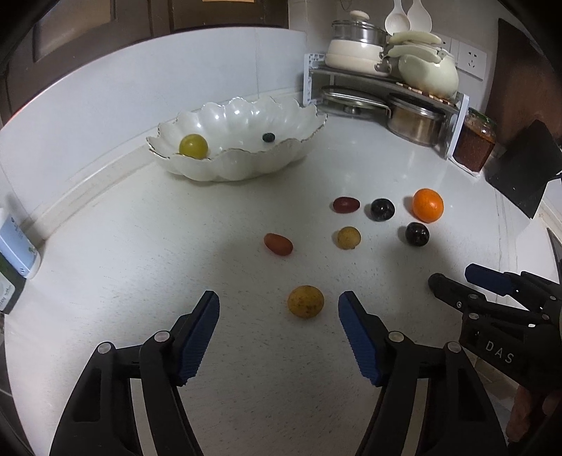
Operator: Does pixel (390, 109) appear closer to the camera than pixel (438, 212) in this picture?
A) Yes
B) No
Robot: B
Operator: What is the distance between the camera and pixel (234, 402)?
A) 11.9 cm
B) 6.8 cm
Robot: A
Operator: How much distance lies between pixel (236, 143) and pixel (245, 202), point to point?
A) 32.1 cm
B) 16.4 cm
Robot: B
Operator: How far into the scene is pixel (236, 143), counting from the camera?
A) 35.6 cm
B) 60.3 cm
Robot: A
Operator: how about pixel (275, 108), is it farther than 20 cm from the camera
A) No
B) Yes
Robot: B
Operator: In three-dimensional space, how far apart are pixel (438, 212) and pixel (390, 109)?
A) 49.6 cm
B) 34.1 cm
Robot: B
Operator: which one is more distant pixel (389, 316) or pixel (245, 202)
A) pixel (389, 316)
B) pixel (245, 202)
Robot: B
